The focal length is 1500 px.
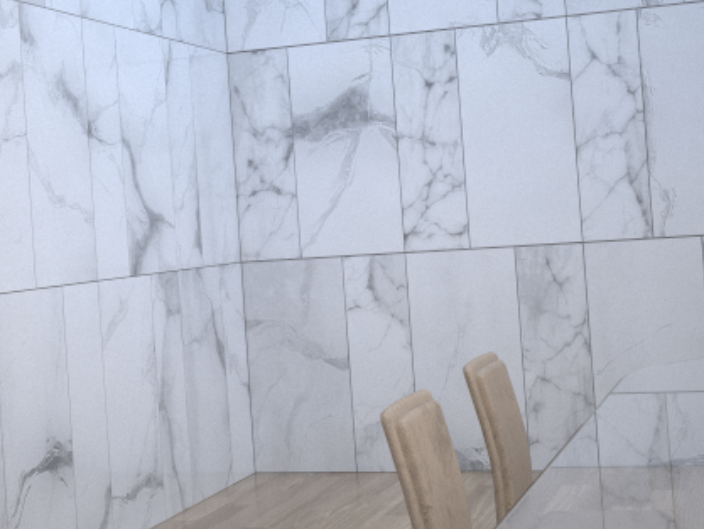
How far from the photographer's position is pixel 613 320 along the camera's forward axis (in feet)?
27.4

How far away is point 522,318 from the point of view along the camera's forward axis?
8.48m

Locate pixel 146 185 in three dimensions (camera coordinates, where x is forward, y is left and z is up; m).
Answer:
(7.59, 1.05, 0.41)

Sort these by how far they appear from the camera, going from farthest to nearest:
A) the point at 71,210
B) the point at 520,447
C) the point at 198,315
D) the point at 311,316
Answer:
the point at 311,316, the point at 198,315, the point at 71,210, the point at 520,447

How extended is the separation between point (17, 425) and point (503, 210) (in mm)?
3359

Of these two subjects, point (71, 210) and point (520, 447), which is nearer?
point (520, 447)

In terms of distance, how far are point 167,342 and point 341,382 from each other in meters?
1.38

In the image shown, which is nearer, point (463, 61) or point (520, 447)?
point (520, 447)

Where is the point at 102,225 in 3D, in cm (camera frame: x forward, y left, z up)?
(706, 119, 18)

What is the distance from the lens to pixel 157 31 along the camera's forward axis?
785 cm

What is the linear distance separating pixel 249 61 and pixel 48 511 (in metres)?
3.40

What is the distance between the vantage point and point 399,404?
12.4ft

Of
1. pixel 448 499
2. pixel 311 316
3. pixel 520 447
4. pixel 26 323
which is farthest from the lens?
pixel 311 316

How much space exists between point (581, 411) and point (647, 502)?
5.30 m

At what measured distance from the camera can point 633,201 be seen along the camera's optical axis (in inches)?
326

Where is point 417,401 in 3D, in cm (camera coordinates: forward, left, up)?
(394, -17, -35)

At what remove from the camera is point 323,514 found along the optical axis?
757cm

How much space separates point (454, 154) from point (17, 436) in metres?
3.36

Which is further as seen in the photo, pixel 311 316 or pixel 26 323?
pixel 311 316

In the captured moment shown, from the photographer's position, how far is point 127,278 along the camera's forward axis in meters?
7.31

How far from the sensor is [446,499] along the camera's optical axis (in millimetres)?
3825

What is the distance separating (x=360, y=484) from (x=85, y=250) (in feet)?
7.71

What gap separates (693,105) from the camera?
8186 millimetres
